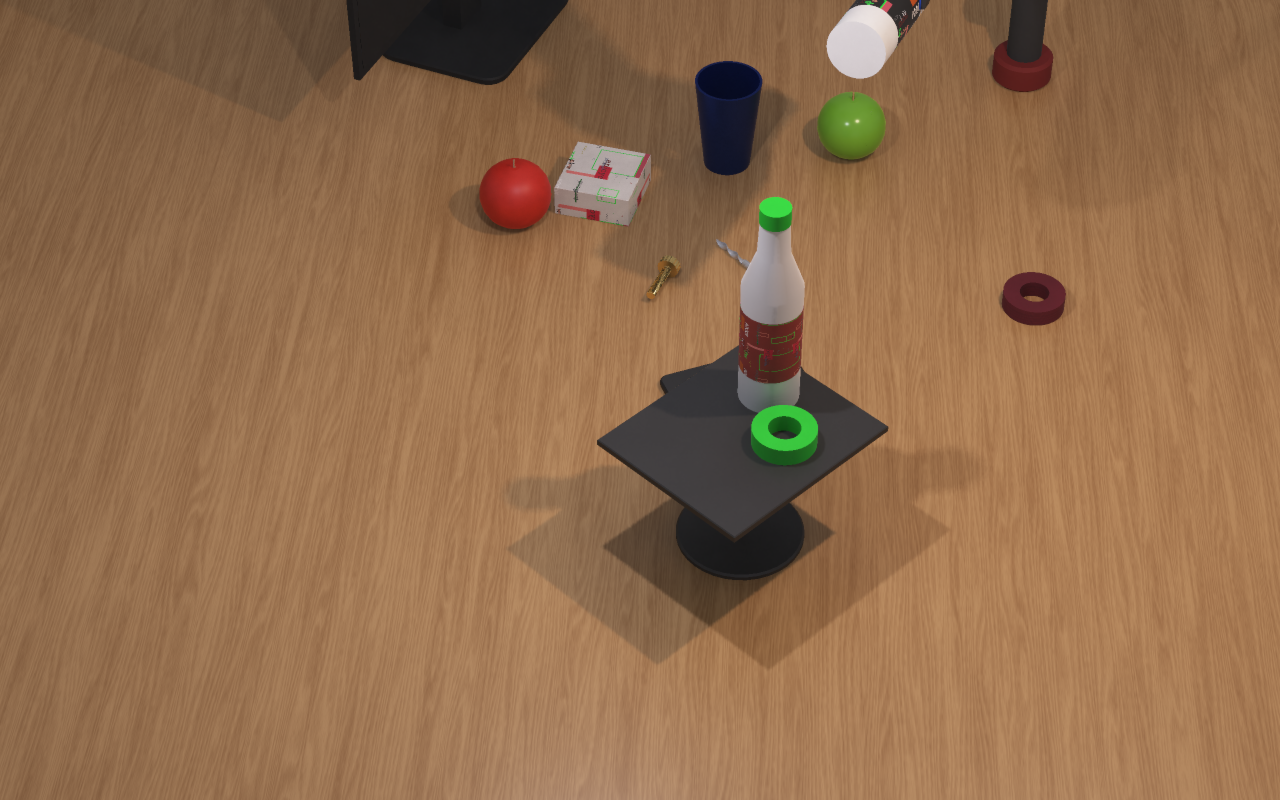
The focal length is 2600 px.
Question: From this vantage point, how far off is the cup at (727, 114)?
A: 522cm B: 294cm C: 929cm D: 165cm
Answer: B

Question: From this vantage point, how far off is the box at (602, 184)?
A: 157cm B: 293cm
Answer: B

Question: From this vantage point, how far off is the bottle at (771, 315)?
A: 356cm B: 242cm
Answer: B

